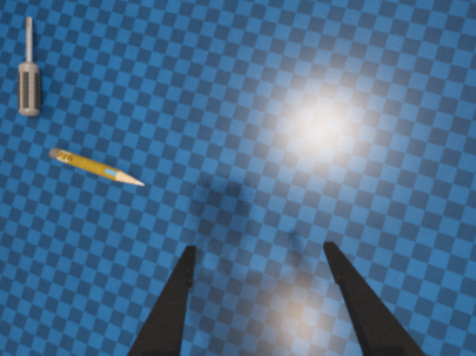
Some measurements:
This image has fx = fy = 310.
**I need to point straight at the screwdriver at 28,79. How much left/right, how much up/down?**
7.6 inches to the left, 1.7 inches up.

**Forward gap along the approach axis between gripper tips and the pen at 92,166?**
~4.4 inches.

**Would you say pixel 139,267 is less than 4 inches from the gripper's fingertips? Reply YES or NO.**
NO.

